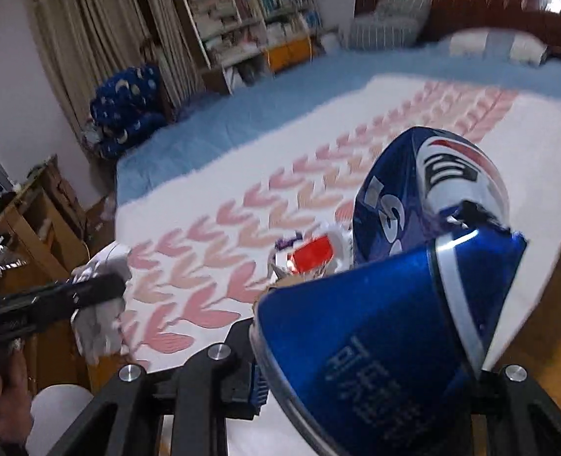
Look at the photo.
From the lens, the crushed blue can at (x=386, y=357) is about 6.3 cm away.
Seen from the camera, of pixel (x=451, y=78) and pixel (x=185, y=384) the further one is pixel (x=451, y=78).
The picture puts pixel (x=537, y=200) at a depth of 37.6 cm.
